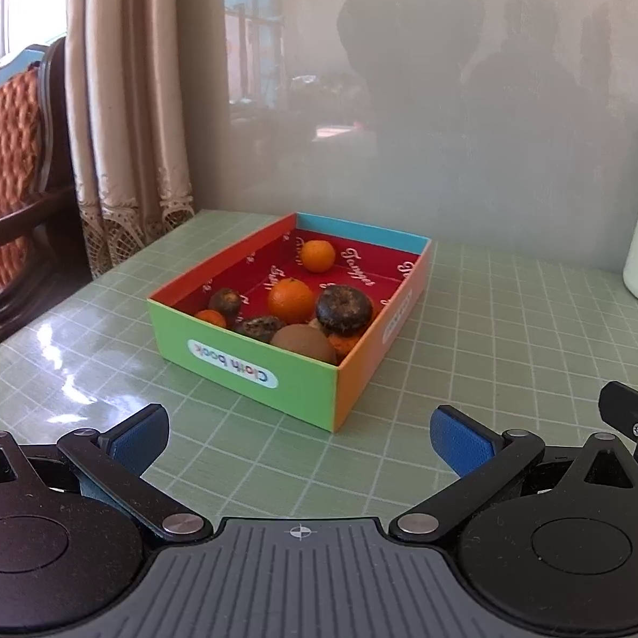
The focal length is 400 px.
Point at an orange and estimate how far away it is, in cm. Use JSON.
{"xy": [317, 254], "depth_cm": 45.0}
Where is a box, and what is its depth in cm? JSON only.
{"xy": [380, 262], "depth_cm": 45.2}
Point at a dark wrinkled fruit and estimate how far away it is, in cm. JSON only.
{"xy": [344, 310], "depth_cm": 31.0}
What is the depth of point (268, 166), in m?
0.663
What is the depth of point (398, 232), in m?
0.424
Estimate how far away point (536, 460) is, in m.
0.077
